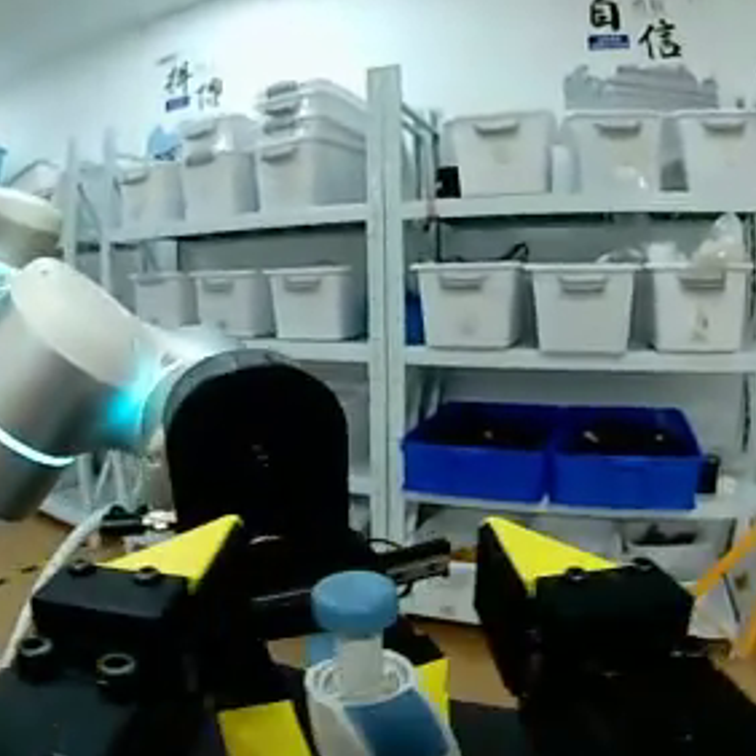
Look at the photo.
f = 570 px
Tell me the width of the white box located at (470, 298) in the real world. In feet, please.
0.8 feet or so.
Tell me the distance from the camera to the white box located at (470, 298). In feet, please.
4.9 feet or so.
